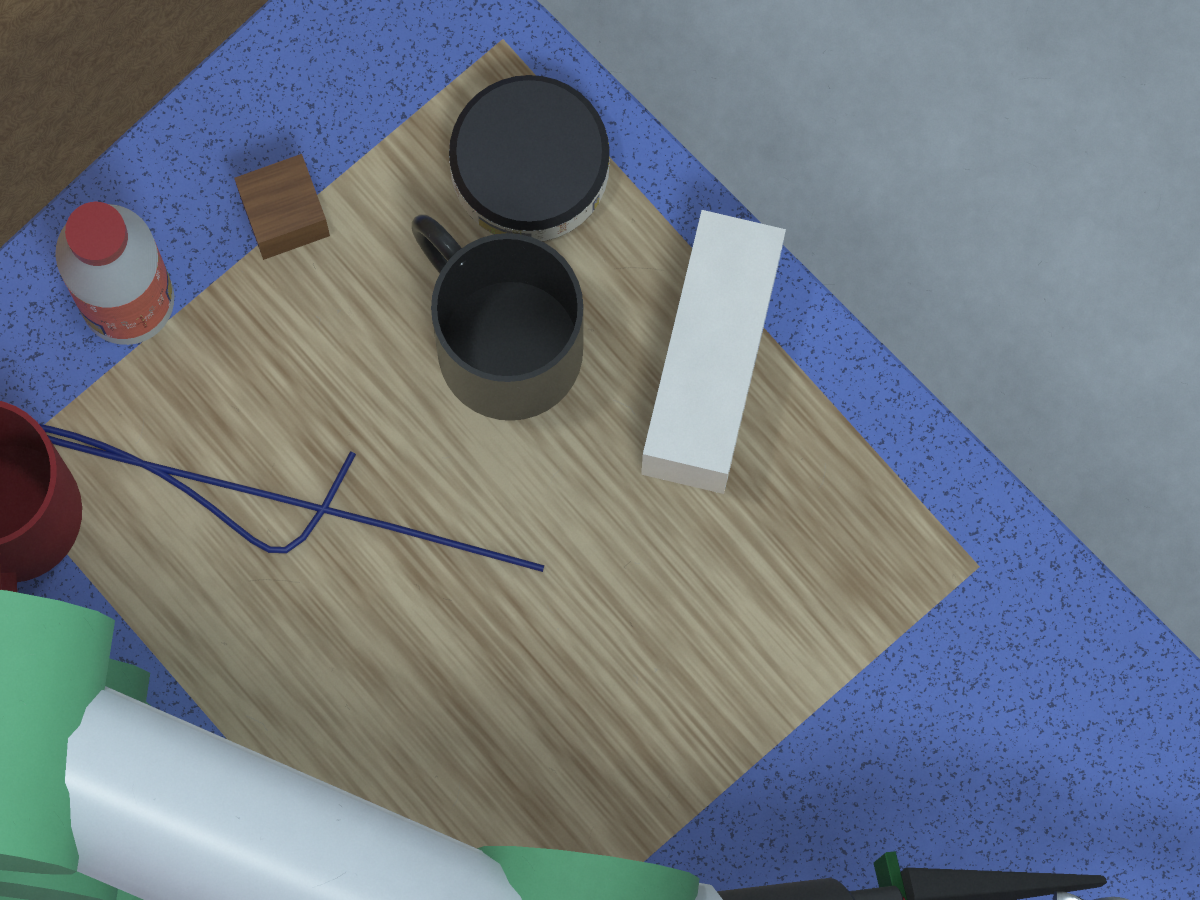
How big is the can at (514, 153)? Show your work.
True size: about 8.5 cm
Edge pixels: (450, 144), (608, 168)
Size in the image = sqrt((608 - 450)^2 + (168 - 144)^2) = 160 px
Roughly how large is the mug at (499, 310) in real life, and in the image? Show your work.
True size: about 8.3 cm
Edge pixels: (433, 324), (581, 294)
Size in the image = sqrt((581 - 433)^2 + (324 - 294)^2) = 151 px
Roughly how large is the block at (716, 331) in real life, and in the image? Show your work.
True size: about 14.2 cm
Edge pixels: (681, 483), (743, 219)
Size in the image = sqrt((743 - 681)^2 + (483 - 219)^2) = 271 px
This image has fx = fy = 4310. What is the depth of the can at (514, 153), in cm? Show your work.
Depth = focal length * true size / size in the image = 4310 * 8.5 / 160 = 229.0 cm
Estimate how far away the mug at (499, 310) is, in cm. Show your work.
Depth = focal length * true size / size in the image = 4310 * 8.3 / 151 = 236.9 cm
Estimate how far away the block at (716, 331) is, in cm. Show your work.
Depth = focal length * true size / size in the image = 4310 * 14.2 / 271 = 225.8 cm
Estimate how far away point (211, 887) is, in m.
1.916
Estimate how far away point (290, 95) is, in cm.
232.2
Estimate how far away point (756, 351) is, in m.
2.236
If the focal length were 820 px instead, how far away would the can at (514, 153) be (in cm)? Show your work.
Depth = focal length * true size / size in the image = 820 * 8.5 / 160 = 43.6 cm
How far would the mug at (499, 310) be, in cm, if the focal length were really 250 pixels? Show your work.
Depth = focal length * true size / size in the image = 250 * 8.3 / 151 = 13.7 cm
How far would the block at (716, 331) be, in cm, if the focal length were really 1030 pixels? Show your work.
Depth = focal length * true size / size in the image = 1030 * 14.2 / 271 = 54.0 cm
